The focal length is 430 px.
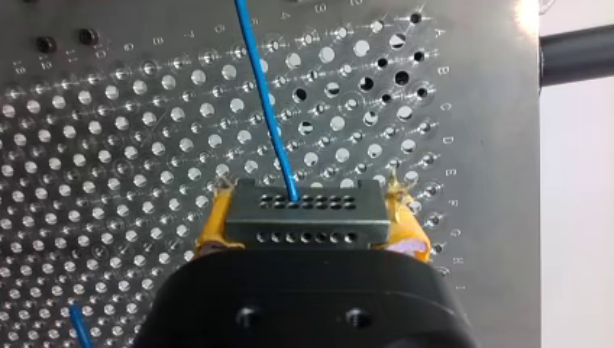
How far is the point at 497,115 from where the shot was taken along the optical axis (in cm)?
25.0

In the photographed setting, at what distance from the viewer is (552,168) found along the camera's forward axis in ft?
0.935

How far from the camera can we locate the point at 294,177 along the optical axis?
0.282 m

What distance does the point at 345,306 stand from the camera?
0.243ft

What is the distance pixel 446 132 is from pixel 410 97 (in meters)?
0.030

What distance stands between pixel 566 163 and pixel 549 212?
3.5 centimetres

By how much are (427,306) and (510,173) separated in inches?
8.36

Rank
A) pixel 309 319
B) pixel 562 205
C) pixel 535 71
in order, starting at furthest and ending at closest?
pixel 562 205, pixel 535 71, pixel 309 319

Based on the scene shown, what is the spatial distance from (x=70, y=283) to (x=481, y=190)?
1.016ft

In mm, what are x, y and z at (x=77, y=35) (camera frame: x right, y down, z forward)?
(-142, -90, 272)

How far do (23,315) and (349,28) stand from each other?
347 millimetres

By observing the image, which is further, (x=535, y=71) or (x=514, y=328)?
(x=514, y=328)

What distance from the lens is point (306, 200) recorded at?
125mm

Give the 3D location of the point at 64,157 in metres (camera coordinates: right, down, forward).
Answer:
(-0.168, -0.015, 0.303)

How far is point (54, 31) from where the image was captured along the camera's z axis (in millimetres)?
273

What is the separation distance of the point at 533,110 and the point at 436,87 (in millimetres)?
55

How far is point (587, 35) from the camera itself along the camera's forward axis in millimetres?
258

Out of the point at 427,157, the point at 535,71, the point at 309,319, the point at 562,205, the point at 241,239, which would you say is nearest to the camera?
the point at 309,319

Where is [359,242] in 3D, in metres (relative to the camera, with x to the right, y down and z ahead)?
(0.015, 0.017, 0.117)

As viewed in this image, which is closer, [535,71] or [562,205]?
[535,71]

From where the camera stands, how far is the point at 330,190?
0.127 metres

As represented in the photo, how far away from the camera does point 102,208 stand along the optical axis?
313 mm

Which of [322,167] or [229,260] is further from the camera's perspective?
[322,167]
